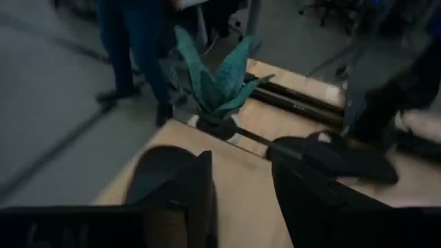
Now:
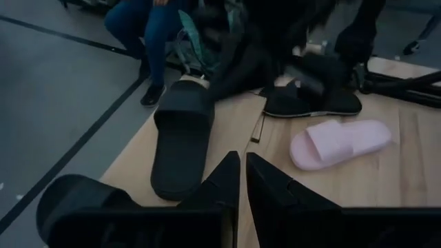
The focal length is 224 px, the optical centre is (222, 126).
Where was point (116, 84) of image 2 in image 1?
[99, 96]
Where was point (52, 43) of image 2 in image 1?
[34, 43]
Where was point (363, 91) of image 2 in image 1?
[397, 151]
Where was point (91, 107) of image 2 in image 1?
[66, 119]
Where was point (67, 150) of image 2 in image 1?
[26, 169]
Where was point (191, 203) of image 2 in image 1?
on the gripper
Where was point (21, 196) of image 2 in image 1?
out of view
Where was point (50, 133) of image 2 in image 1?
[9, 146]
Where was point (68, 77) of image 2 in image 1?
[45, 83]
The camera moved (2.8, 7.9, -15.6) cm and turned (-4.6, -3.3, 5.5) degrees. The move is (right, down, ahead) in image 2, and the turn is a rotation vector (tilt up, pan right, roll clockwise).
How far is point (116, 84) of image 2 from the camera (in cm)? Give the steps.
Match in image 1: (99, 96)
Lens distortion: small
Corrected for the turn = (99, 96) rotated by (4.6, 3.3, -5.5) degrees = (111, 90)
Disparity in y = 90 − 84 = 6 px, too small to triangulate
Depth ≈ 191.5 cm
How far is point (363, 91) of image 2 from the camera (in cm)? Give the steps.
Match in image 1: (397, 151)
Lens distortion: small
Corrected for the turn = (397, 151) rotated by (4.6, 3.3, -5.5) degrees = (419, 115)
Disparity in x = 419 − 363 = 56 px
Pixels from centre = 419 − 222 = 197 px
Depth = (focal length × move right − pixels from centre × move ahead) ÷ disparity = (224 × 2.8 − 197 × (-15.6)) ÷ 56 = (627.2 − (-3073.2)) ÷ 56 = 3700.4 ÷ 56 = 66.1 cm
